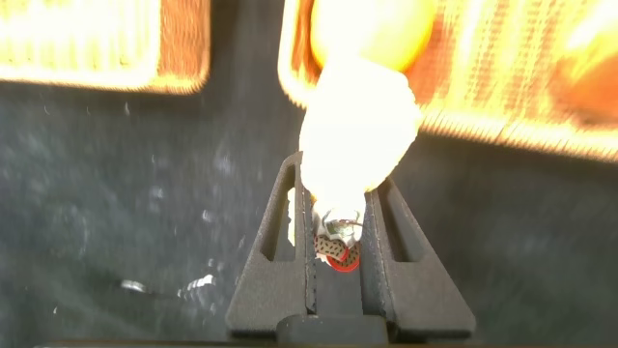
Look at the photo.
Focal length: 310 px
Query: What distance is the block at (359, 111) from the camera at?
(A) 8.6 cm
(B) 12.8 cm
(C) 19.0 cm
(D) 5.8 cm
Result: A
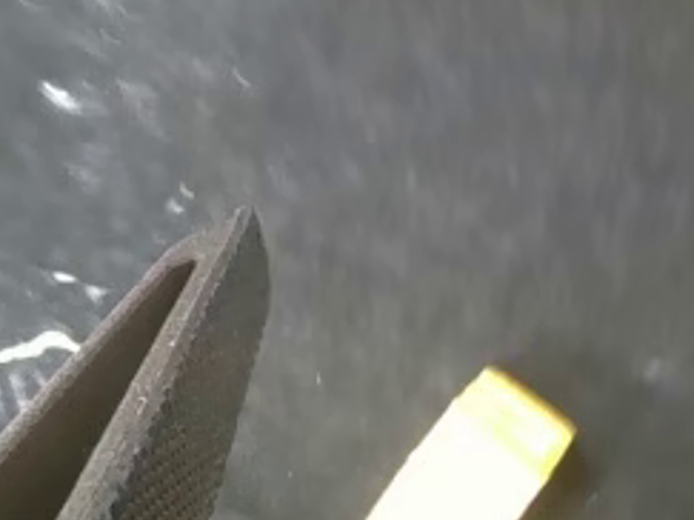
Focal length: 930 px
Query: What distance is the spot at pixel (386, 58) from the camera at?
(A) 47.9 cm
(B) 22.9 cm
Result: B
